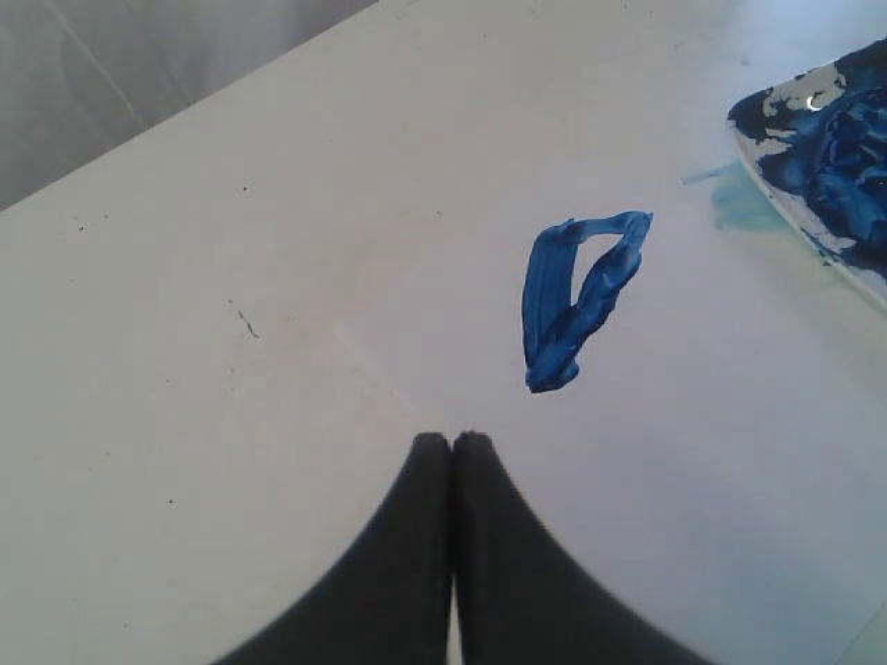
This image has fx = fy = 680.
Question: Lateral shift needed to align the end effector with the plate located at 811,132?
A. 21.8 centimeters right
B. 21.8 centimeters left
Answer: A. 21.8 centimeters right

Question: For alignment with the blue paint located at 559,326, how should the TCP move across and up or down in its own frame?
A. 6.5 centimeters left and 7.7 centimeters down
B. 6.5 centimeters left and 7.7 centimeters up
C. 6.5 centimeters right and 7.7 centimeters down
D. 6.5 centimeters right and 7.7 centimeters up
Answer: C. 6.5 centimeters right and 7.7 centimeters down

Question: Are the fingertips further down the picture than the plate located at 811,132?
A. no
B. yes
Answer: B. yes

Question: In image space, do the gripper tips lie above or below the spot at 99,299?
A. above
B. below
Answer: B. below

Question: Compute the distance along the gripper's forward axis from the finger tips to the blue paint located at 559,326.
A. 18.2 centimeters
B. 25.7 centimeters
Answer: B. 25.7 centimeters

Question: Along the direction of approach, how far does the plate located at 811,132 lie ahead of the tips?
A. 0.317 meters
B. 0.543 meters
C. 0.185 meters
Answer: A. 0.317 meters

